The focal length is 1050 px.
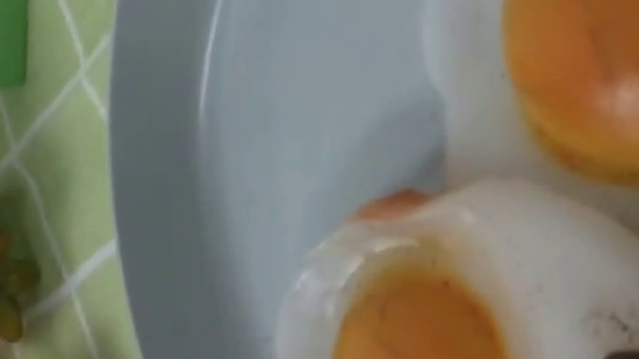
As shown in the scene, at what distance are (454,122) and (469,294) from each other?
25 mm

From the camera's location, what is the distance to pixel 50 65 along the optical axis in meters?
0.266

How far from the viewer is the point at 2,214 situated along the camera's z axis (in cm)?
30.3

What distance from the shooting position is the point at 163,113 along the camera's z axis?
20.5 centimetres

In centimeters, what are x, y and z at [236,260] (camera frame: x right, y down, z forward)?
(-1.7, 1.6, 21.0)

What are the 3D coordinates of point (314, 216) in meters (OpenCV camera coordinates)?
(-0.001, 0.007, 0.191)

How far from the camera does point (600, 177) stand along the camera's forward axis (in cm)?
13.1

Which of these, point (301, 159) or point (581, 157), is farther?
point (301, 159)

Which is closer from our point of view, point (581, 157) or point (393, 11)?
point (581, 157)

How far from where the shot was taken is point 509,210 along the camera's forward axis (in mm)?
132

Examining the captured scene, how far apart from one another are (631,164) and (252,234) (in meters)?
0.096

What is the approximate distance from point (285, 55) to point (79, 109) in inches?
3.47

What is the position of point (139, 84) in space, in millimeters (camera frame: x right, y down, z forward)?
(-35, -18, 202)

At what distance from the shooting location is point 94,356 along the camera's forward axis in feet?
0.911

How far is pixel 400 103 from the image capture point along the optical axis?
0.170m

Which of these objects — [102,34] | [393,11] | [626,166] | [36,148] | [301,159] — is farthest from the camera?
[36,148]

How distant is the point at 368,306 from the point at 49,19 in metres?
0.144

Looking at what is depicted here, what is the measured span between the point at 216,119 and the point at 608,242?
3.93 inches

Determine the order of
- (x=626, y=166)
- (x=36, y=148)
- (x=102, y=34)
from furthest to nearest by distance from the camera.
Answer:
(x=36, y=148)
(x=102, y=34)
(x=626, y=166)

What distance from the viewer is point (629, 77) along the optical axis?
0.121 meters

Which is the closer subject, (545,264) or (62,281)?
(545,264)

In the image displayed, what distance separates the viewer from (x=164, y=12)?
0.646 feet

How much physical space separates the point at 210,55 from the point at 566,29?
3.53 inches
